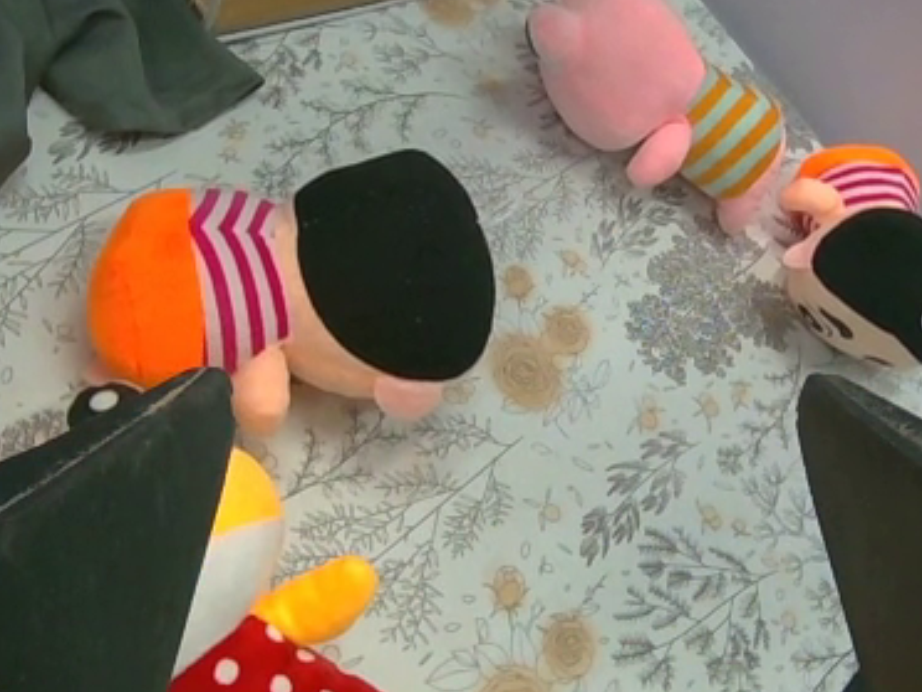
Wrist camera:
Jaw opening for the pink-striped shirt at (x=231, y=219)?
(1) 3.1 centimeters (2) 0.6 centimeters (3) 1.4 centimeters (4) 0.3 centimeters
1
I'd like to know which is nearer the camera: the pink-striped shirt at (x=231, y=219) or the pink doll at (x=628, y=80).
(1) the pink-striped shirt (2) the pink doll
1
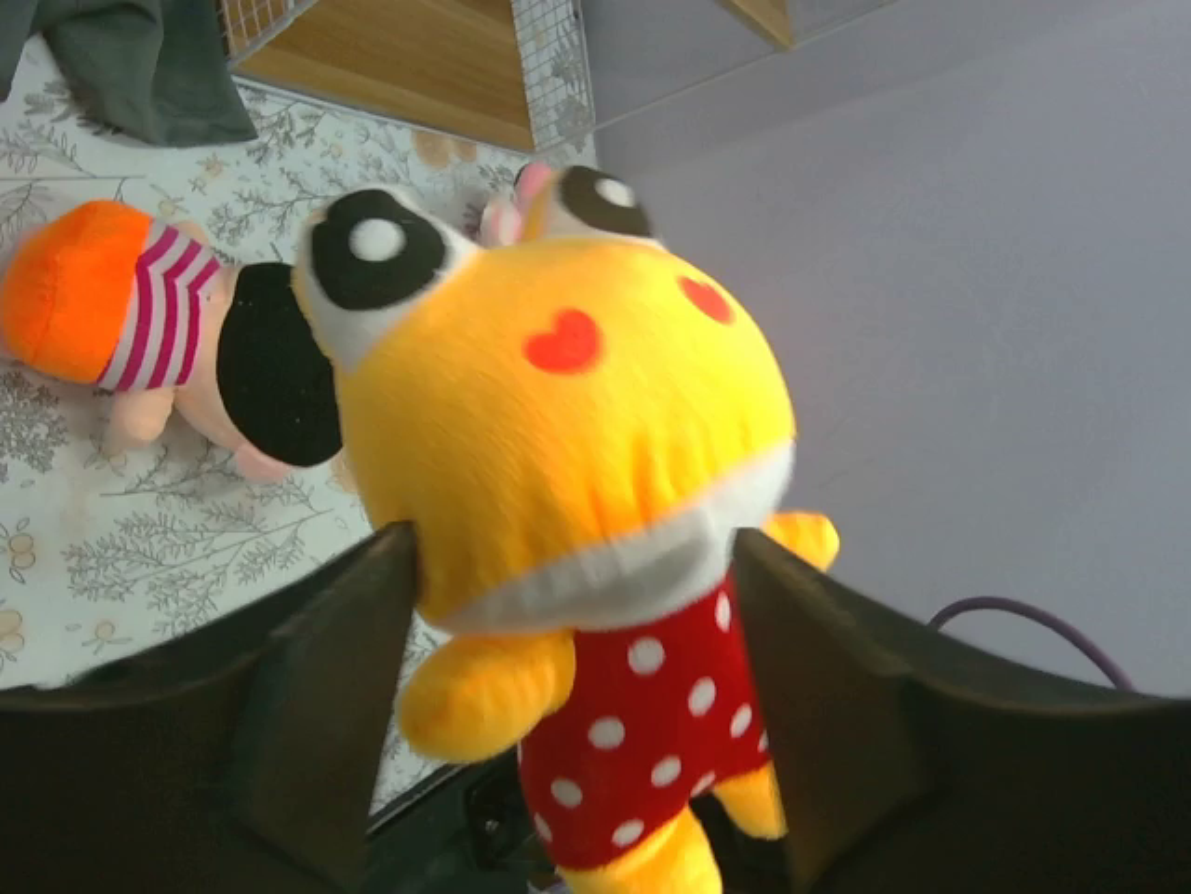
I'd like to know which is nearer the camera: the yellow doll or the pink-striped shirt.
(1) the yellow doll (2) the pink-striped shirt
1
